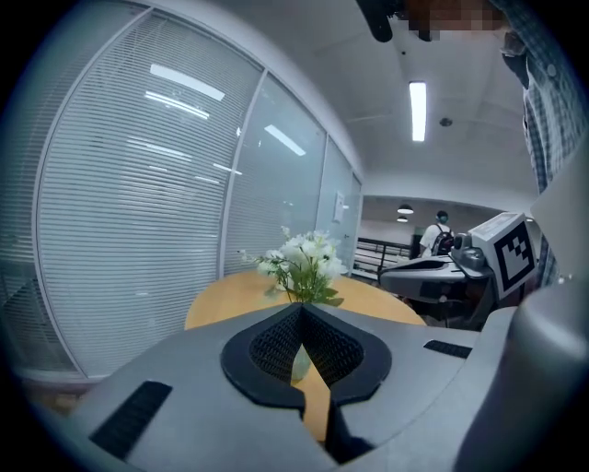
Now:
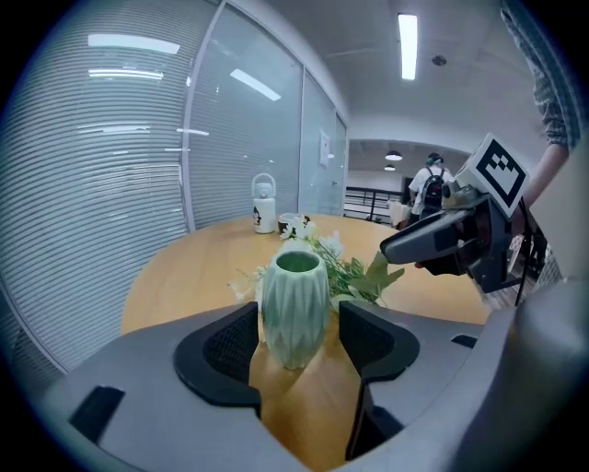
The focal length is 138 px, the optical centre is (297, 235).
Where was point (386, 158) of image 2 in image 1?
[399, 211]
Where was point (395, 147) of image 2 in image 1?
[407, 202]
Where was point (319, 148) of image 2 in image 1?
[335, 206]
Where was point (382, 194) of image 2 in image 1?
[392, 248]
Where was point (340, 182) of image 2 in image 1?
[352, 234]
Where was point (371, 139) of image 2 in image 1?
[383, 195]
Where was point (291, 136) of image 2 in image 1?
[311, 198]
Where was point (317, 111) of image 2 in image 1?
[335, 173]
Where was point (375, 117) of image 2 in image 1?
[388, 175]
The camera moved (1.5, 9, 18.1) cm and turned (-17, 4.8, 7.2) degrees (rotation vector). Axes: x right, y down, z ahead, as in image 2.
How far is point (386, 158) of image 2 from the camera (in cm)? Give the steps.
In image 1: (399, 211)
Lens distortion: too large to triangulate
Depth by eye ≈ 364.9 cm
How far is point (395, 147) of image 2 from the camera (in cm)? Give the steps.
In image 1: (407, 202)
Lens distortion: too large to triangulate
Depth by eye ≈ 338.1 cm
